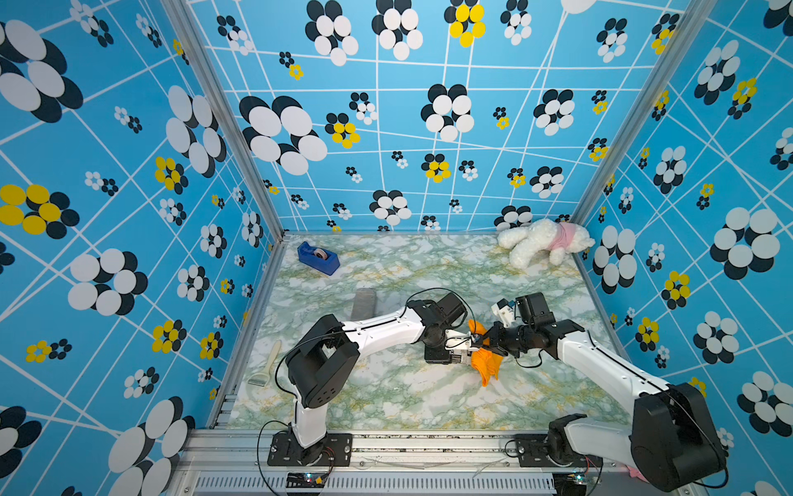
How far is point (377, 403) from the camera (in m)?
0.825
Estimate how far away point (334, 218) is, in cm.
121.1
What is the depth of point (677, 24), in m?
0.729
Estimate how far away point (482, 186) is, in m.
1.116
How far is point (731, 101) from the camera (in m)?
0.642
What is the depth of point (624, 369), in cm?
49.2
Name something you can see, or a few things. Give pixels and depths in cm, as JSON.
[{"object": "white plush toy pink shirt", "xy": [557, 239], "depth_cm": 108.1}, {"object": "blue tape dispenser", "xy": [327, 263], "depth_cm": 106.6}, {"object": "aluminium frame rail front", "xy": [383, 463], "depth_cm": 73.7}]
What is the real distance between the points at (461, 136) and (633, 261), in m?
0.652
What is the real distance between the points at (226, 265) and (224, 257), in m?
0.026
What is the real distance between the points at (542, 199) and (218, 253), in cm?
111.5
